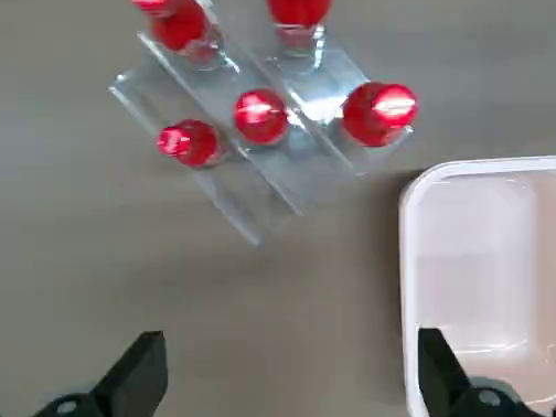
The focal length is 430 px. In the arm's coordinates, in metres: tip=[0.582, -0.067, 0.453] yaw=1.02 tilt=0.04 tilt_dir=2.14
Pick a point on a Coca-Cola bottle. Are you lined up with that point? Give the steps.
Coca-Cola bottle: at (181, 27)
Where the gripper would land: (308, 197)
Gap right in the picture: about -0.104 m
Gap up in the picture: about 0.171 m
Picture right, in the arm's axes = (cos(yaw), sin(yaw)) = (cos(1.02), sin(1.02)) = (0.523, 0.852)
Picture up, in the arm's axes = (-sin(yaw), cos(yaw)) = (-0.852, 0.523)
Move = gap right * picture right + gap up * picture up = -0.104 * (0.523, 0.852) + 0.171 * (-0.852, 0.523) = (-0.200, 0.001) m
New position = tip + move = (0.582, -0.067) + (-0.200, 0.001) = (0.382, -0.066) m
Length of the move = sqrt((-0.200)^2 + 0.001^2) = 0.200 m
Lined up (within 0.02 m)? 0.200 >= 0.02, so no
